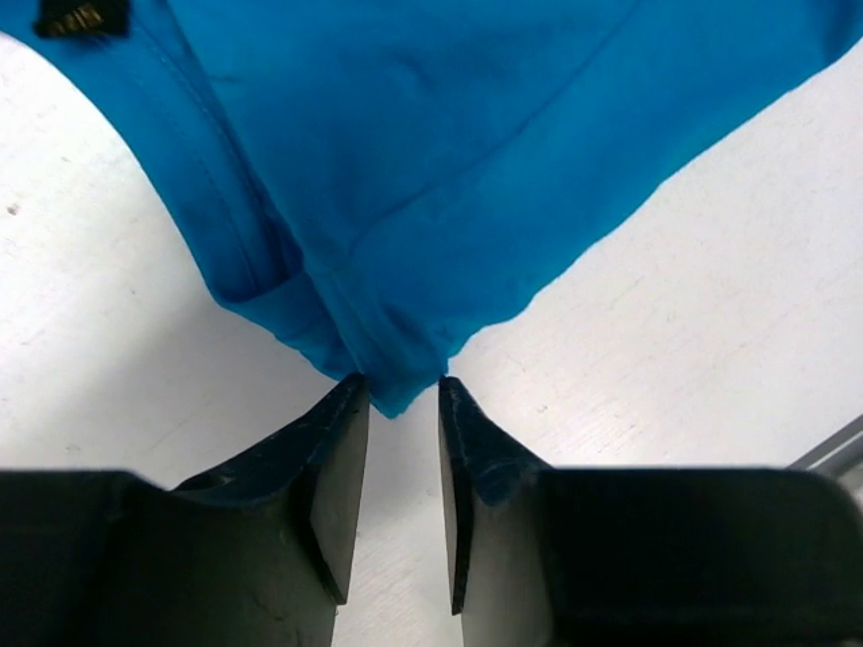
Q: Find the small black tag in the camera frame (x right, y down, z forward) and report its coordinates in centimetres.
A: (-7.1, -6.2, 10.7)
